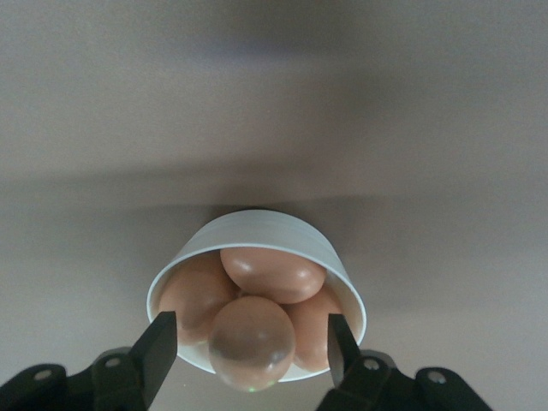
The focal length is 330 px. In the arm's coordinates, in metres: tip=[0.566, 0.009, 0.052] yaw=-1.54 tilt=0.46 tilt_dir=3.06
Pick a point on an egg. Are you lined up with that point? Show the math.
Egg: pixel (253, 341)
Where the gripper would land: (254, 327)
Gap right in the picture ~ 0.001 m
Gap up in the picture ~ 0.010 m (measured parallel to the ground, though from here the point appears below the landing spot)
Picture right, in the arm's axes = (cos(yaw), sin(yaw)) = (cos(-1.54), sin(-1.54)) = (0.031, -1.000)
Picture up, in the arm's axes = (-sin(yaw), cos(yaw)) = (1.000, 0.031)
Move = gap right * picture right + gap up * picture up = 0.001 * (0.031, -1.000) + 0.010 * (1.000, 0.031) = (0.010, -0.001) m
Target = tip + move = (0.566, 0.009) + (0.010, -0.001) = (0.576, 0.008) m
Length of the move = sqrt(0.010**2 + (-0.001)**2) = 0.010 m
Lined up (within 0.02 m)? 0.010 < 0.02, so yes
